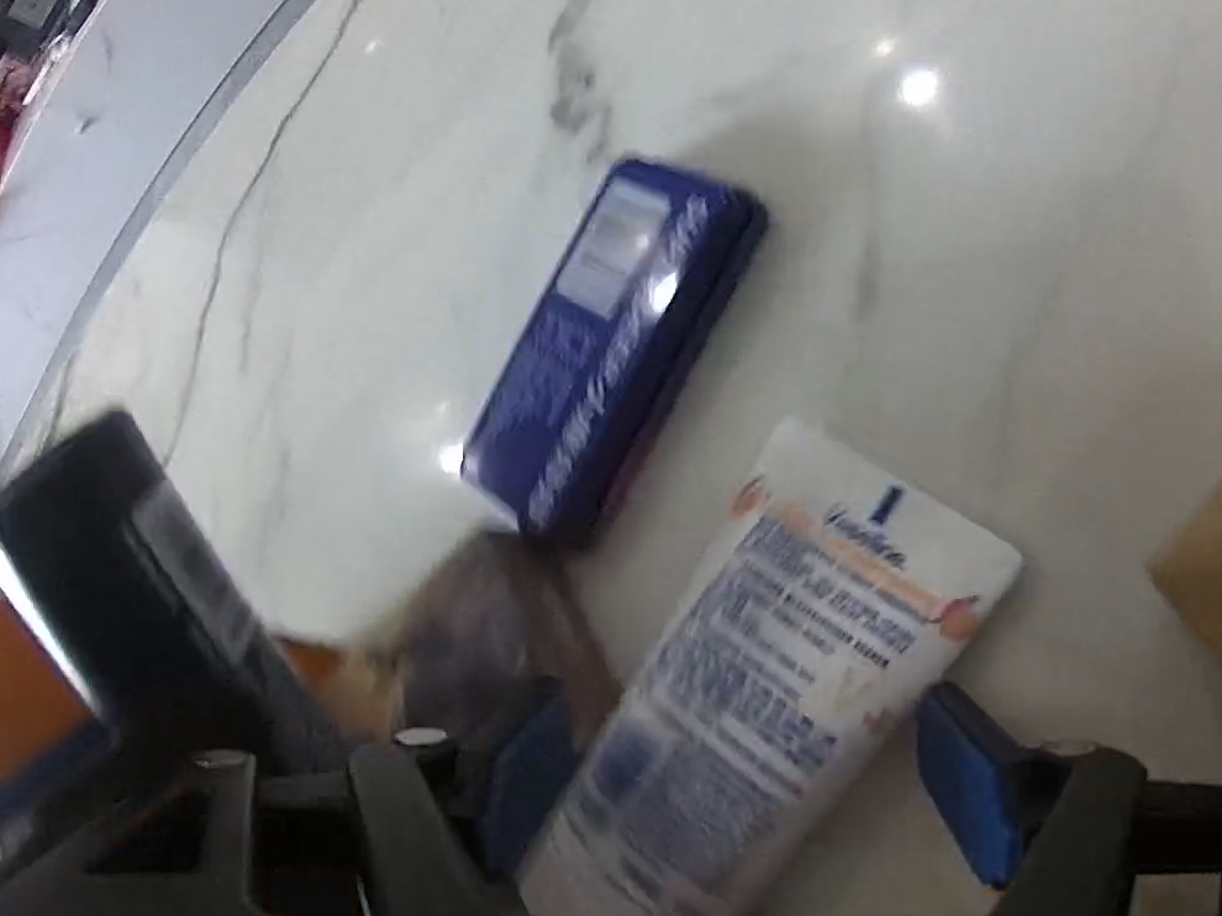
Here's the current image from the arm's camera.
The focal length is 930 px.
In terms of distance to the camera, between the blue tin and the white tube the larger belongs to the blue tin.
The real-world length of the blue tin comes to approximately 3.5 inches.
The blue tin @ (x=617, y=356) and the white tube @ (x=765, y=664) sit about 3.1 inches from each other.
